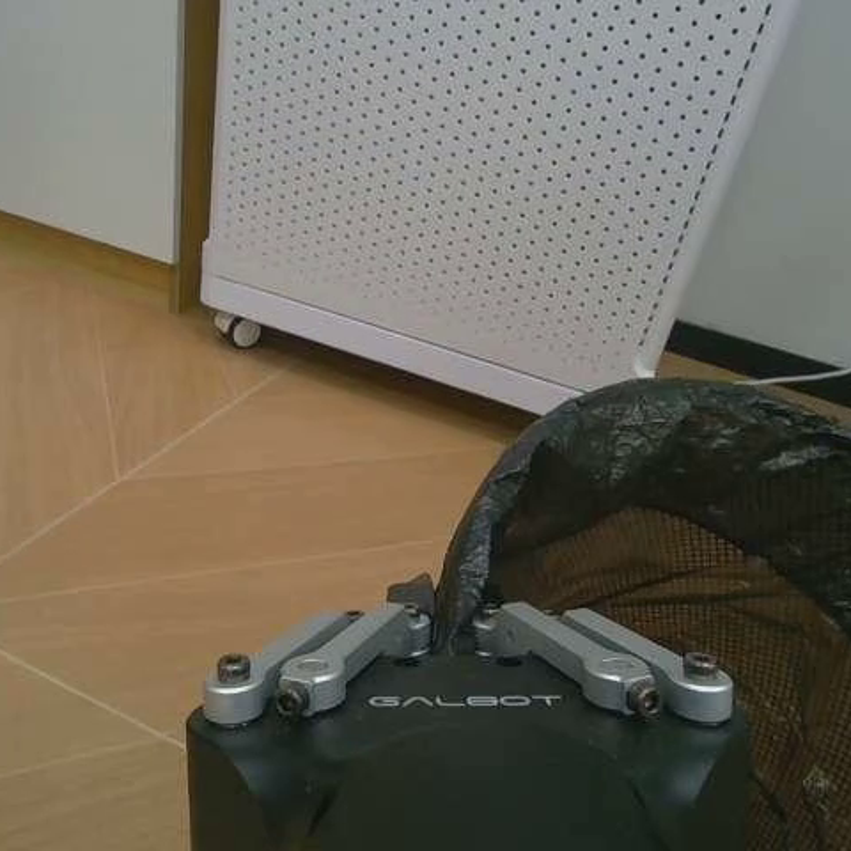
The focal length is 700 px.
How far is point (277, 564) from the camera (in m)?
0.587
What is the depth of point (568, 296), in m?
0.749
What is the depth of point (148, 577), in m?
0.546
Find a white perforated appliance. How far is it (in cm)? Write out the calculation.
Position in the image: (465, 190)
Opposite edges: (213, 205), (715, 205)
Size in pixels = 715 - 213 = 502 px
Actual size ~ 56.2 cm
Distance from the camera = focal length * actual size / size in pixels = 700 * 56.2 / 502 = 78.4 cm
